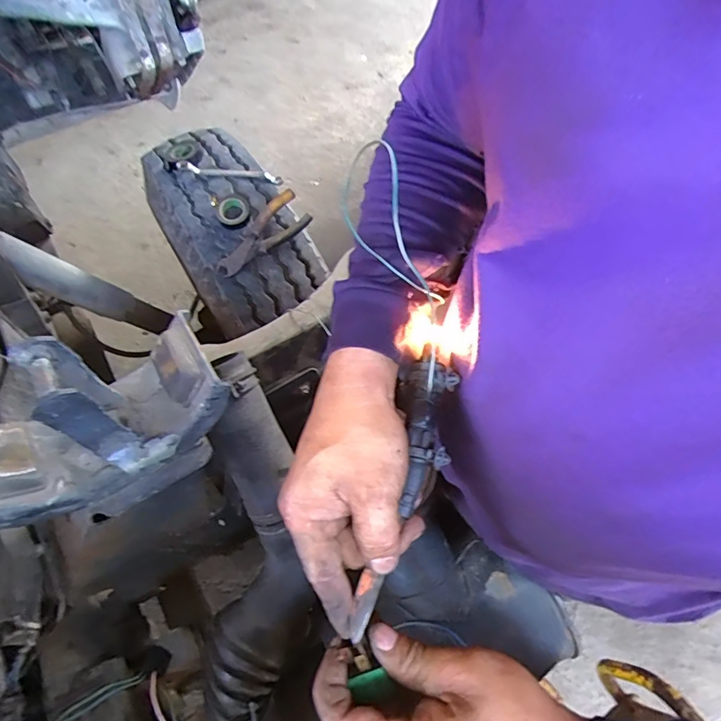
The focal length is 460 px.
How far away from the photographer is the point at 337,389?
0.959 ft

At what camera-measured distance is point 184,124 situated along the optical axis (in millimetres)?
1706

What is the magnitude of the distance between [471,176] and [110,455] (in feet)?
1.253

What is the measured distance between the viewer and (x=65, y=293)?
0.745 metres

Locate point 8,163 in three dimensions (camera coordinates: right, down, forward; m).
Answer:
(-0.786, -0.438, 1.036)

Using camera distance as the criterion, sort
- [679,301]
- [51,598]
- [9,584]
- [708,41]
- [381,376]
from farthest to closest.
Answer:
[51,598] → [9,584] → [381,376] → [679,301] → [708,41]

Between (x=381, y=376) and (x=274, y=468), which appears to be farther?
(x=274, y=468)

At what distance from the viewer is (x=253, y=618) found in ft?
1.770

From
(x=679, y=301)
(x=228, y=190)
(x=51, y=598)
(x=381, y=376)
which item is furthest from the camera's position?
(x=228, y=190)

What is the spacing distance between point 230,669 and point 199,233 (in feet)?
1.849

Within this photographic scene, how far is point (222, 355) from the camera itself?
1.779 feet

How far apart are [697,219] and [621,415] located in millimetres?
85

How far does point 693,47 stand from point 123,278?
1.442 metres

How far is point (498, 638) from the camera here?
0.551 metres

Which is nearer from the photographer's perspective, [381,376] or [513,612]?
[381,376]

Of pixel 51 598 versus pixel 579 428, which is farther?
pixel 51 598

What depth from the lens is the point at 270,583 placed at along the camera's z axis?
553mm

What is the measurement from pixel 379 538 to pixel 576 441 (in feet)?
0.401

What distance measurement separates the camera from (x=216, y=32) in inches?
70.64

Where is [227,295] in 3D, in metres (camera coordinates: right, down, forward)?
(-0.194, -0.095, 0.682)

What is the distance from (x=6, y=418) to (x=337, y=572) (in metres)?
0.529

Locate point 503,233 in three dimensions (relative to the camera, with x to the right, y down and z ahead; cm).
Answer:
(7.8, -7.0, 25.4)

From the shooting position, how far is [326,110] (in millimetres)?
1864
